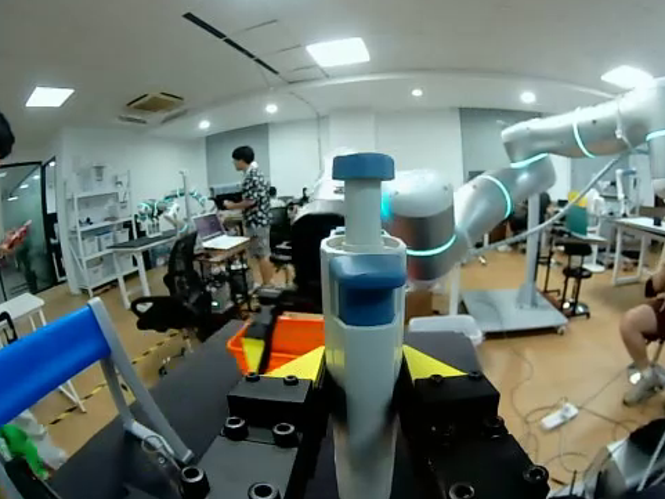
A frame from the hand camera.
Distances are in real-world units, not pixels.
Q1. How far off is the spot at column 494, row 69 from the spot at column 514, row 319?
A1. 10.1 feet

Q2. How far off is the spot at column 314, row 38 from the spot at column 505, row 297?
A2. 10.0 feet

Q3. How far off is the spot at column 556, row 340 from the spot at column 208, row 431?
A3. 7.4 feet

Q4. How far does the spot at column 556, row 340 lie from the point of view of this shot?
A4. 5.4 feet

